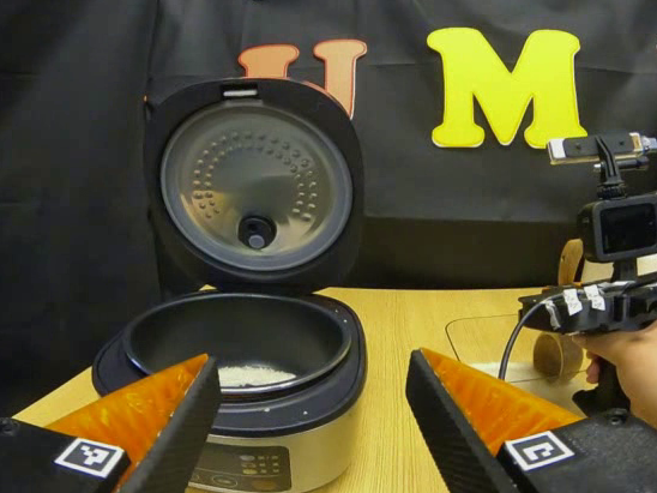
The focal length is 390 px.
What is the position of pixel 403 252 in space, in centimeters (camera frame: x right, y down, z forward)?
(16.3, 1.7, 81.9)

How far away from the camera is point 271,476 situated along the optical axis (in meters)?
0.21

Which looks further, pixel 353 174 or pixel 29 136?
pixel 29 136

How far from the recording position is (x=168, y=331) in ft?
1.07

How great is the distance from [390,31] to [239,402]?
83.7cm

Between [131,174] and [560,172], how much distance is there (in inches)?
40.21

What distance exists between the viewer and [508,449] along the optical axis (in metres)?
0.07

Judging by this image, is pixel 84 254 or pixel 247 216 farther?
pixel 84 254

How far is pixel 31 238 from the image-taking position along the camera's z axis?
0.71m

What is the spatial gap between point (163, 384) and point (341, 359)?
0.549 ft

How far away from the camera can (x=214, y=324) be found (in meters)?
0.36

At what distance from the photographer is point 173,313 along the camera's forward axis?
0.34m

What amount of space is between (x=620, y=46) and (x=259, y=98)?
817 millimetres

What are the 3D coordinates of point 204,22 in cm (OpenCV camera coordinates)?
(-32.9, -66.2, 79.9)

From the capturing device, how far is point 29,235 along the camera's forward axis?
27.71 inches

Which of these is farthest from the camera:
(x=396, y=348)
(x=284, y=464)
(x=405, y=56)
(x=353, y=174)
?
(x=405, y=56)

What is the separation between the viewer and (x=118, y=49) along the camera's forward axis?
752 millimetres

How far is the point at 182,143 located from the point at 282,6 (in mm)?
721

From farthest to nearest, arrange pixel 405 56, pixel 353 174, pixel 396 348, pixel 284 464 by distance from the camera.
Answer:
1. pixel 405 56
2. pixel 396 348
3. pixel 353 174
4. pixel 284 464

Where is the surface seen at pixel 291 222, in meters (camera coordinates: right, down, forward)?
(-0.037, -0.027, 0.380)

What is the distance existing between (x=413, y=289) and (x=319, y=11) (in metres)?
0.78

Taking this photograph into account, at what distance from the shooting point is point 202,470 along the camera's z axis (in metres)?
0.21

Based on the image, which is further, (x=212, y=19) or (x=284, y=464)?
(x=212, y=19)
